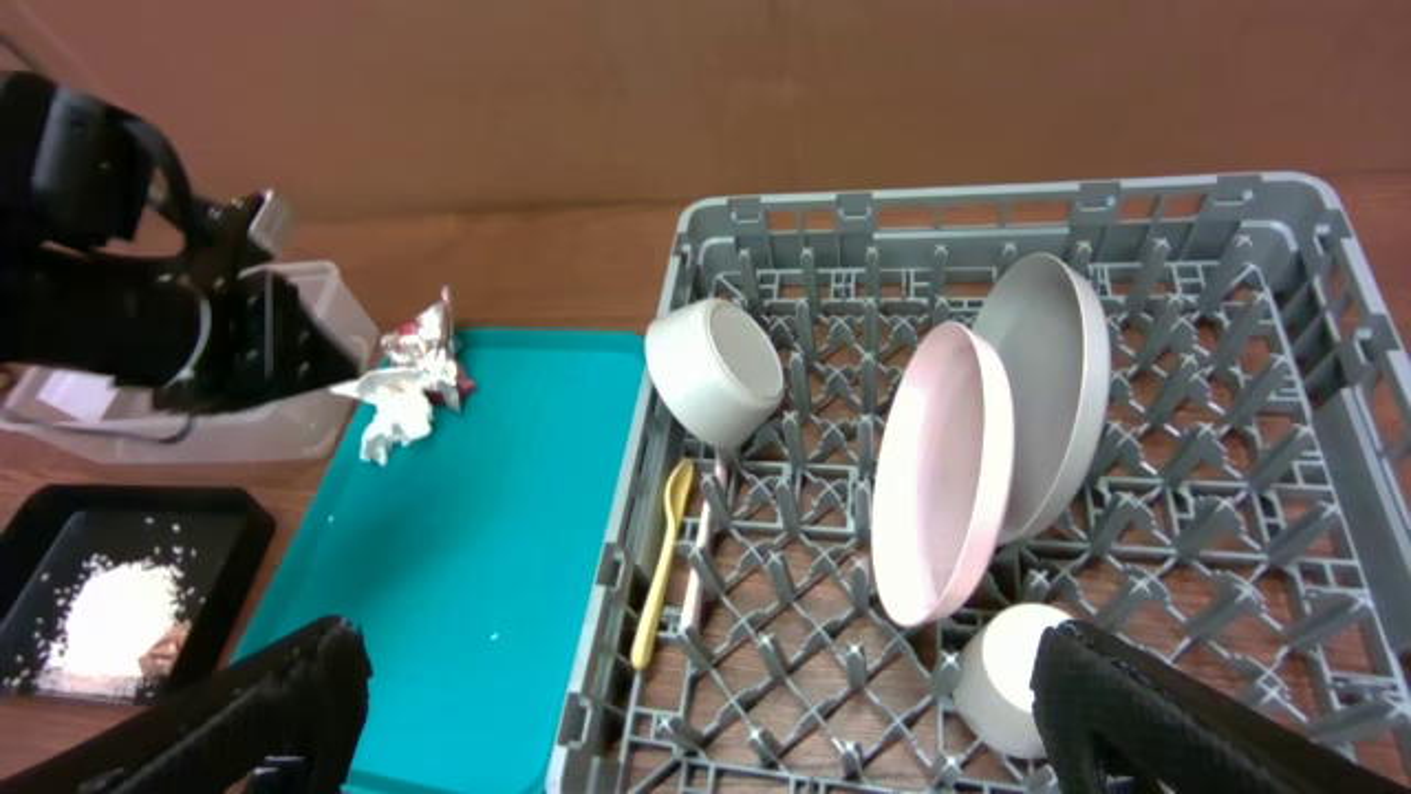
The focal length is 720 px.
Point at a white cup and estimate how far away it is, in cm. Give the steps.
Location: (713, 360)
Opposite edges: (677, 312), (755, 428)
Size in pixels = sqrt((755 - 677)^2 + (428 - 312)^2) = 140 px
Physical size ≈ 10.2 cm
Depth = focal length * physical size / size in pixels = 720 * 10.2 / 140 = 52.5 cm
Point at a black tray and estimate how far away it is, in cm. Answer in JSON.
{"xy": [76, 521], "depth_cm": 71.3}
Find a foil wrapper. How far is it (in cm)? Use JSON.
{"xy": [424, 382], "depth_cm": 67.2}
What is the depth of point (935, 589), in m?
0.421
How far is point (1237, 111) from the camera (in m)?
0.592
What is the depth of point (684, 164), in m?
0.762
